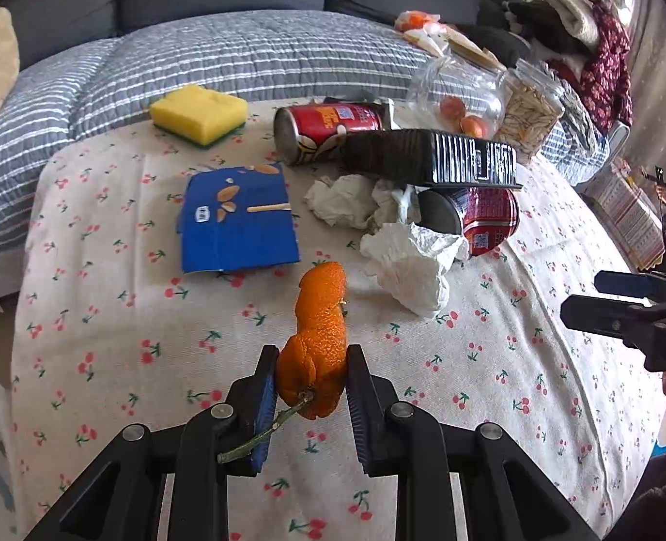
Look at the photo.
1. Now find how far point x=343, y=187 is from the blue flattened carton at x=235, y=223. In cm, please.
7.8
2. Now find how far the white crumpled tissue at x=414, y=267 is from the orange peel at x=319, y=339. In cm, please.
7.1
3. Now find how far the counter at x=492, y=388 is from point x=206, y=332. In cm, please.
17.9
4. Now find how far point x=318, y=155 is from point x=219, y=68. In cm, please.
20.0
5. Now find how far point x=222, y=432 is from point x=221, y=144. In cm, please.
24.8
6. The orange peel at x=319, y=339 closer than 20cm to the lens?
yes
